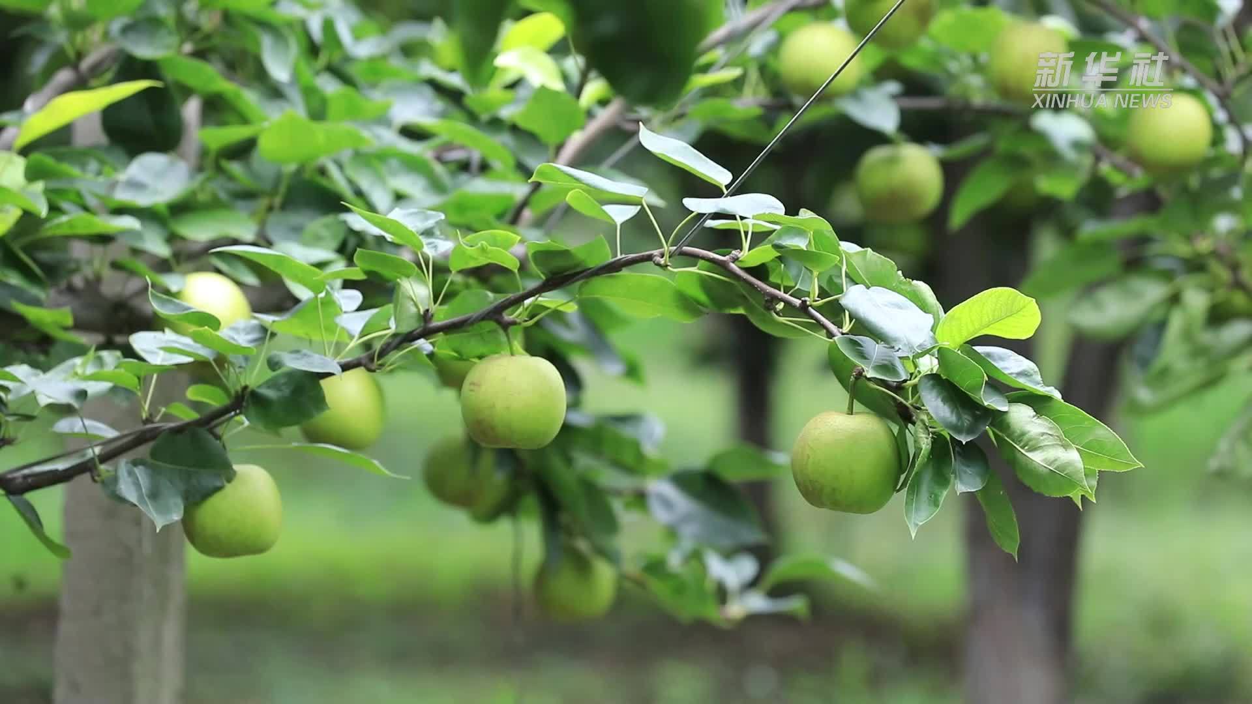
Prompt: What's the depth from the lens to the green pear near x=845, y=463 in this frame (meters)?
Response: Around 1.136m

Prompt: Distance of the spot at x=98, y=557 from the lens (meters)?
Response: Around 1.608m

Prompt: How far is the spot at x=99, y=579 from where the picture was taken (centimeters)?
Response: Around 161.2cm

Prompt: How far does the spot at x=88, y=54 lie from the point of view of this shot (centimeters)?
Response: Around 161.1cm

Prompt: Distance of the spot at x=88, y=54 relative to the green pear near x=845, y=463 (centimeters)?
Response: Around 87.6cm

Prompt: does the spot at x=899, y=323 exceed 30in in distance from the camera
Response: Yes

